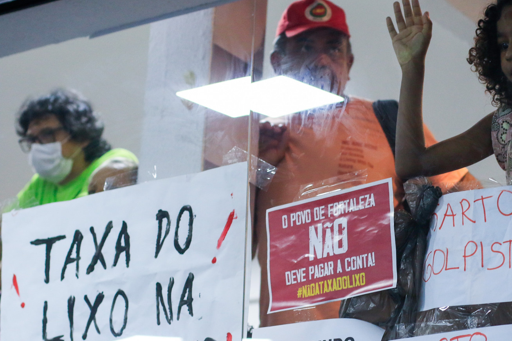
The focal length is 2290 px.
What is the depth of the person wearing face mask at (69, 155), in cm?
496.1
